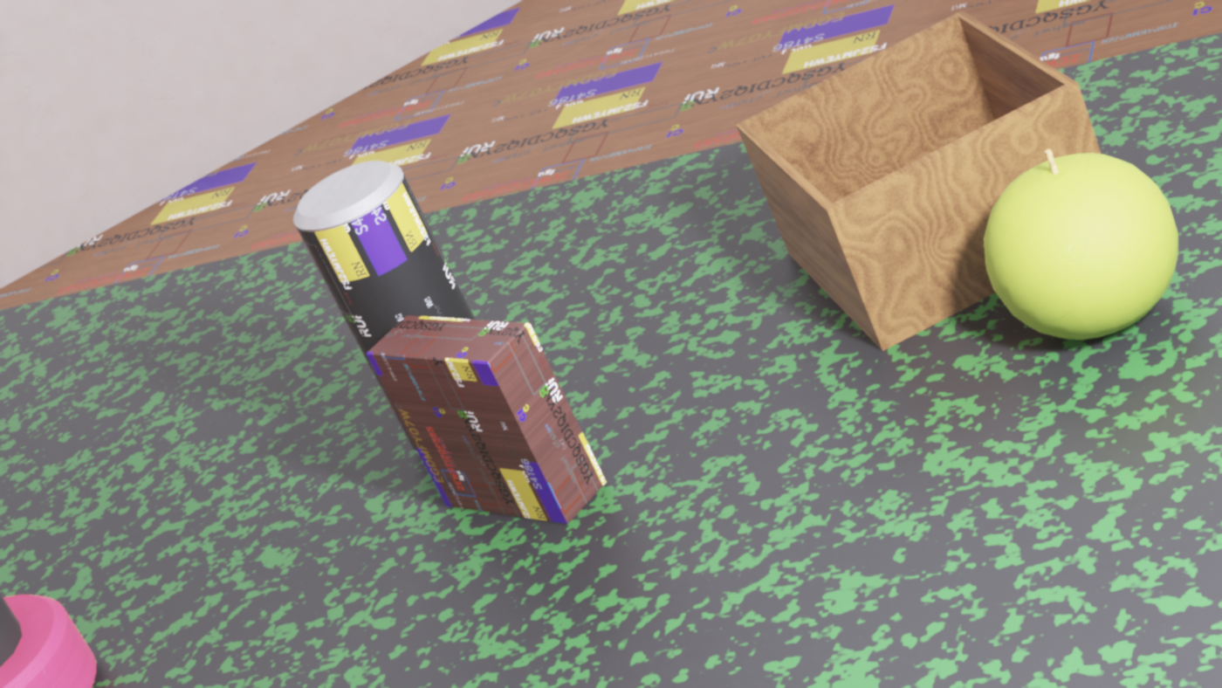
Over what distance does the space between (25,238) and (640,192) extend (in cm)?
258.2

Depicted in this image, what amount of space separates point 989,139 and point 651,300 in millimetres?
213

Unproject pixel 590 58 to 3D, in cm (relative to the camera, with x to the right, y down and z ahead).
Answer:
(-3.1, -43.2, 348.1)

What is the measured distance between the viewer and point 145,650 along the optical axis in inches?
40.24

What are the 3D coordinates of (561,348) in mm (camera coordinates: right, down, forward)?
(-24, 2, 1108)

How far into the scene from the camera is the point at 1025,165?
976mm

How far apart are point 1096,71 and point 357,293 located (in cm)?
38.7

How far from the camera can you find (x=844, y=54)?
3129 millimetres

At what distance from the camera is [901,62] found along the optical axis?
1.07 m

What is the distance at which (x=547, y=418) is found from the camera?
961mm

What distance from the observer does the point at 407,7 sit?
12.281 feet

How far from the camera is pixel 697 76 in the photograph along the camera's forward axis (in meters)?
3.26

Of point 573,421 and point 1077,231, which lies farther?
point 573,421

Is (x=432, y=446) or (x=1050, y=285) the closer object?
(x=1050, y=285)

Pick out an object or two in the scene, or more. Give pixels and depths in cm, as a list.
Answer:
- bin (930, 206): 97.1 cm

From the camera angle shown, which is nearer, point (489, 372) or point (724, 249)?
point (489, 372)

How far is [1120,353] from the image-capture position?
36.25 inches

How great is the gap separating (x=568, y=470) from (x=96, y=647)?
0.24 meters
